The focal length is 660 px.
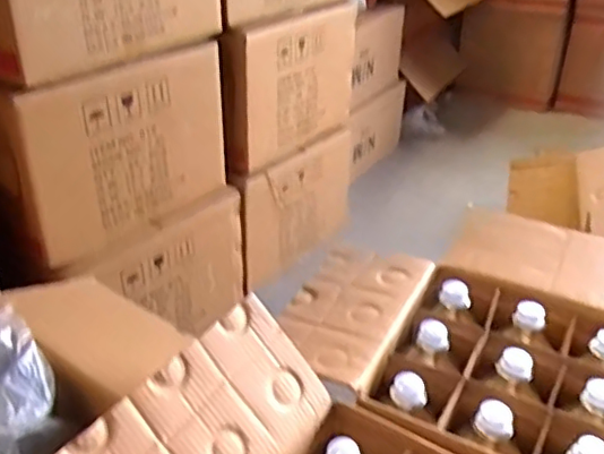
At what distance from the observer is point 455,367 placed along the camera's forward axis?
100.3 cm

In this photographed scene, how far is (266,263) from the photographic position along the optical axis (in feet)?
5.184

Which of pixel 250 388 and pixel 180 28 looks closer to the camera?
pixel 250 388

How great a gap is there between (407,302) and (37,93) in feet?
2.162

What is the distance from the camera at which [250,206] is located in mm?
1483

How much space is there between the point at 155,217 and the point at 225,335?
51.2 centimetres

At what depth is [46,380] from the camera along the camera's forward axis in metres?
0.806

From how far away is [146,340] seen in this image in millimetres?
1207

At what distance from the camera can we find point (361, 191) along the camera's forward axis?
87.82 inches

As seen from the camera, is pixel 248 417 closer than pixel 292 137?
Yes

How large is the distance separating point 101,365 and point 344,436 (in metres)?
0.540

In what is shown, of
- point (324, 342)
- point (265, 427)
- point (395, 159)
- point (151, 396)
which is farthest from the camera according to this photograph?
point (395, 159)

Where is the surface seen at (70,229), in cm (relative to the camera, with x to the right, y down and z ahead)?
(-40.2, 0.4, 112.2)

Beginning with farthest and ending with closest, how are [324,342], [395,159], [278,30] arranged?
[395,159], [278,30], [324,342]

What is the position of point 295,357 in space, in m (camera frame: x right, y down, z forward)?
(-0.009, 0.171, 0.859)

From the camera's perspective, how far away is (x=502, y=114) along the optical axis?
278.4 cm

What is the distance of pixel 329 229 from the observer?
68.93 inches

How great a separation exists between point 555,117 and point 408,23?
83.3 centimetres

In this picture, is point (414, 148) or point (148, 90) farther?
point (414, 148)

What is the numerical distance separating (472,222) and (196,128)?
55.0 cm

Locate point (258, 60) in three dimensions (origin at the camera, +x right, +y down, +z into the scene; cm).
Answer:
(-9.1, -34.1, 135.5)

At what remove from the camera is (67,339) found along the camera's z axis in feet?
3.679

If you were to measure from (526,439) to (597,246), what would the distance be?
0.417 m
